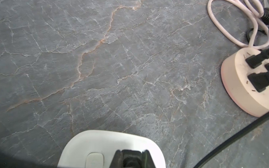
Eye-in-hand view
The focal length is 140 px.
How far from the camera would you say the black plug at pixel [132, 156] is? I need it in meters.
0.092
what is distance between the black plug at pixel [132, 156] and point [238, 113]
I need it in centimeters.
20.7
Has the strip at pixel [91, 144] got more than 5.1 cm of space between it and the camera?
yes
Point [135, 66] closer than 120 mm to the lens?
no
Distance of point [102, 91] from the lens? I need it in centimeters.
17.5
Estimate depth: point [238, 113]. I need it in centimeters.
21.8
